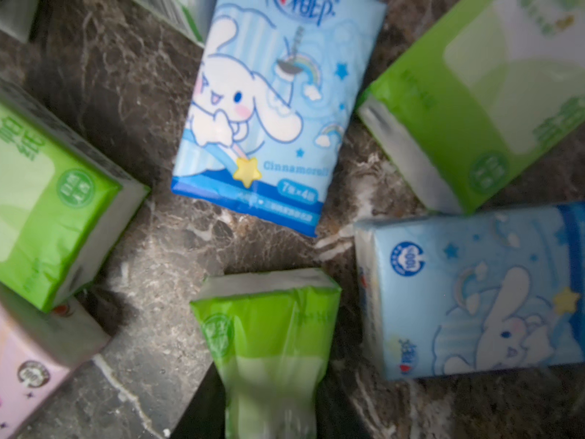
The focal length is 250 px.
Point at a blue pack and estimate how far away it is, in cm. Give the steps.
Pixel: (286, 55)
Edges: (198, 71), (349, 119)
Size in the image = √((349 − 198)² + (119 − 71)²) = 158 px
Physical size ≈ 5.1 cm
Depth = focal length × physical size ÷ size in the image = 250 × 5.1 ÷ 158 = 8.1 cm
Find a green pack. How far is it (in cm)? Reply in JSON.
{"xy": [267, 316], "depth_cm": 7.6}
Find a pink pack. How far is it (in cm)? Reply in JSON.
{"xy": [1, 352], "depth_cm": 8.9}
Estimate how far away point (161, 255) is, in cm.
11.3
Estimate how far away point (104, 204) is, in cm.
8.6
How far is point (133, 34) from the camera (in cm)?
10.4
